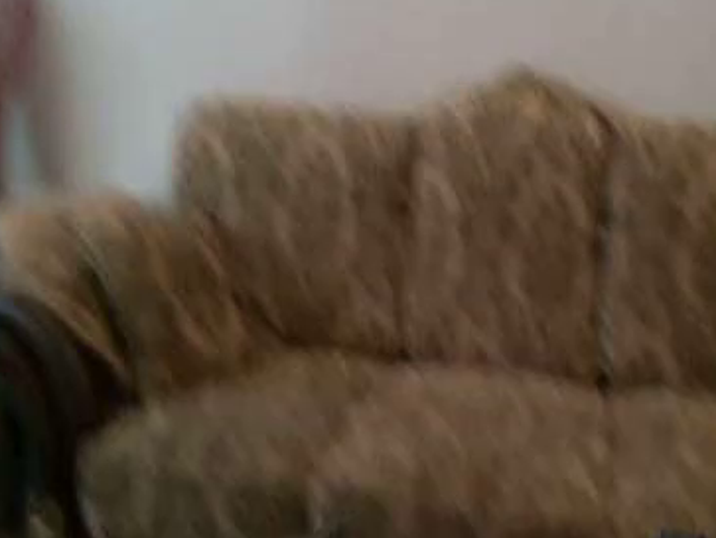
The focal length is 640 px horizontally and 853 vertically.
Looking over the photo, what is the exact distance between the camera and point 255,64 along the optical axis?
2281mm

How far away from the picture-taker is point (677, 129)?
1592 millimetres

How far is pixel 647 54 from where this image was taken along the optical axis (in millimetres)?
1831

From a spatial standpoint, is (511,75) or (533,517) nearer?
(533,517)

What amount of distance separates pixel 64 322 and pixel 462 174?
1008mm

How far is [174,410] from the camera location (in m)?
1.52

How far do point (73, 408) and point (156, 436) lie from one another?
0.21 m

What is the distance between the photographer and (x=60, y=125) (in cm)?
258.3

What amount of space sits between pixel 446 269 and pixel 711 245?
27.33 inches

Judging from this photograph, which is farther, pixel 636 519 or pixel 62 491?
pixel 62 491

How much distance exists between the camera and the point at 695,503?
1075 millimetres

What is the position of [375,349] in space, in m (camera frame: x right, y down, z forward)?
(0.055, 0.173, 1.828)

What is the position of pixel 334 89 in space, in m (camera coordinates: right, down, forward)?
(-0.067, -0.439, 2.186)

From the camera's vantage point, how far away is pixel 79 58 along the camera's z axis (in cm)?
251.6

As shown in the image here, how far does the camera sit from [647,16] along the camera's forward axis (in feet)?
5.98

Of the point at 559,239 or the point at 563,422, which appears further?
the point at 559,239

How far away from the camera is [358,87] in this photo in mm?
2164

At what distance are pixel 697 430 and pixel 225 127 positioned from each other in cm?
145.7

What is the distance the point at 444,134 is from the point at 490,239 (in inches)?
10.32

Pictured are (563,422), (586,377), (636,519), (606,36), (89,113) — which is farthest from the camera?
(89,113)

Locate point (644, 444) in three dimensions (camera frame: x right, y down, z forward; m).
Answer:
(0.619, 0.284, 1.300)

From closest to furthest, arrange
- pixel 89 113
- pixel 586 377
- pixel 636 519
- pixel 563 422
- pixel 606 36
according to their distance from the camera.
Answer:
pixel 636 519
pixel 563 422
pixel 586 377
pixel 606 36
pixel 89 113

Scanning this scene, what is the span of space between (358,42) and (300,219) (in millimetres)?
526
